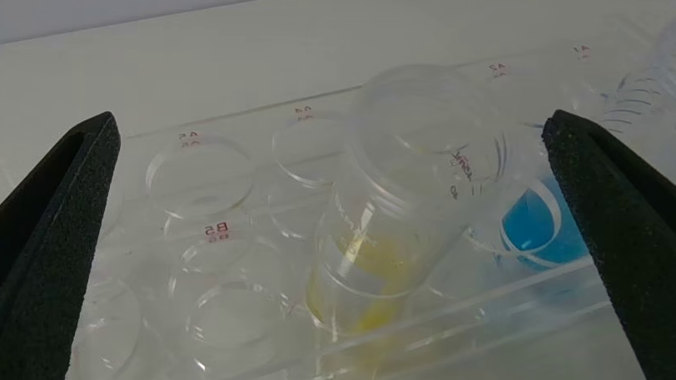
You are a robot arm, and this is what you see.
Input: Find the real distance, not the image one, between point (542, 7) and point (190, 329).
Options: 14.1 cm | 30.9 cm | 6.4 cm
Output: 30.9 cm
Input: How much is the distance from point (329, 66) to point (457, 341)?
Options: 17.2 cm | 30.2 cm | 53.0 cm
Output: 17.2 cm
Input: depth of point (457, 341)
Options: 20.5 cm | 9.5 cm | 44.0 cm | 4.4 cm
Output: 20.5 cm
Input: Is point (584, 101) more in the foreground than point (489, 334)?
Options: Yes | No
Output: No
